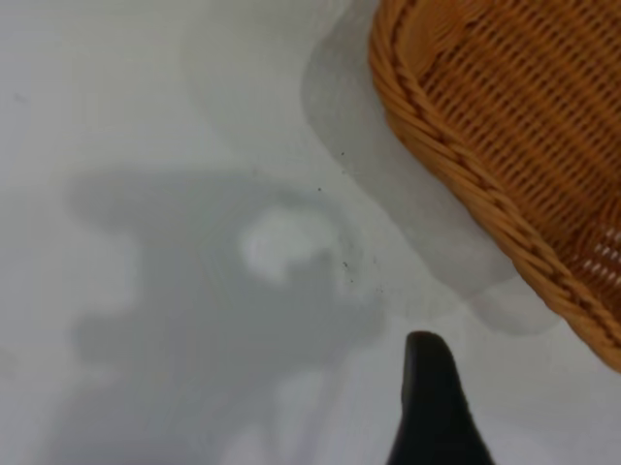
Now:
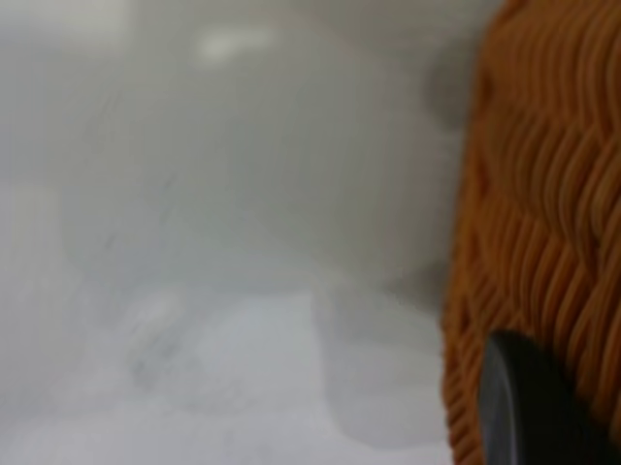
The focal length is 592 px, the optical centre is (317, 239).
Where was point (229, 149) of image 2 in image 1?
[374, 133]
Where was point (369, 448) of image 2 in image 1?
[509, 329]
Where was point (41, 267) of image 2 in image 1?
[288, 217]
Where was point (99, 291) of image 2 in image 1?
[320, 228]
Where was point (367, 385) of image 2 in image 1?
[493, 278]
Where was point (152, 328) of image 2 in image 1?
[352, 249]
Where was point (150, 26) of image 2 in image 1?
[326, 76]
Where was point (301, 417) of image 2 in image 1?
[455, 307]
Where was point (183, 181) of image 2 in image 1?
[354, 155]
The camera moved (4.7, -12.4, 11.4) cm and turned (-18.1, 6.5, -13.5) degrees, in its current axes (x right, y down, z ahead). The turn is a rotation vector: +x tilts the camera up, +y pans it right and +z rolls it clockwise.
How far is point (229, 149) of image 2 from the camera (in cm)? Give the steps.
In image 1: (374, 133)
Lens distortion: small
Without the rotation = (374, 133) rotated by (18.1, -6.5, 13.5) degrees = (359, -65)
Disparity in y = -65 - 149 = -214 px
Pixels from centre = -65 - 239 = -304 px
Depth = (focal length * move down - pixels from centre * move ahead) / disparity = (592 * (-12.4) - (-304) * 11.4) / (-214) = (-7340.8 - (-3465.6)) / (-214) = -3875.2 / (-214) = 18.1 cm
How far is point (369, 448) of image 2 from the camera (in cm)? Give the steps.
In image 1: (509, 329)
Lens distortion: small
Without the rotation = (509, 329) rotated by (18.1, -6.5, 13.5) degrees = (432, 175)
Disparity in y = 175 - 448 = -273 px
Pixels from centre = 175 - 239 = -64 px
Depth = (focal length * move down - pixels from centre * move ahead) / disparity = (592 * (-12.4) - (-64) * 11.4) / (-273) = (-7340.8 - (-729.6)) / (-273) = -6611.2 / (-273) = 24.2 cm
